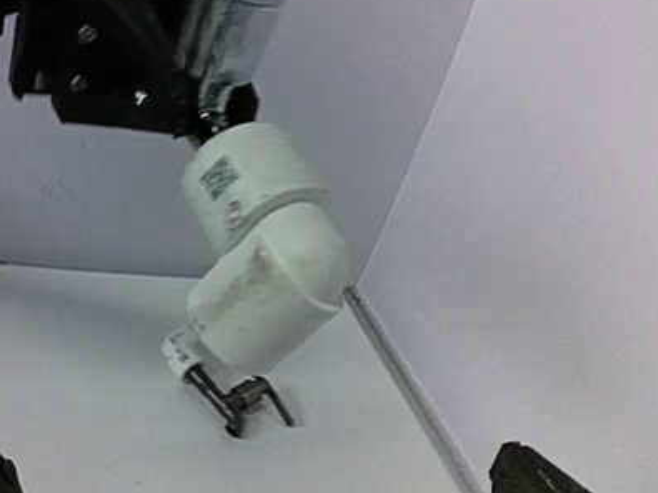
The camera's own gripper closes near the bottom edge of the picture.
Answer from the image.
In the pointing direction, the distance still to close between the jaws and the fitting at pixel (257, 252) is 0.063 metres.
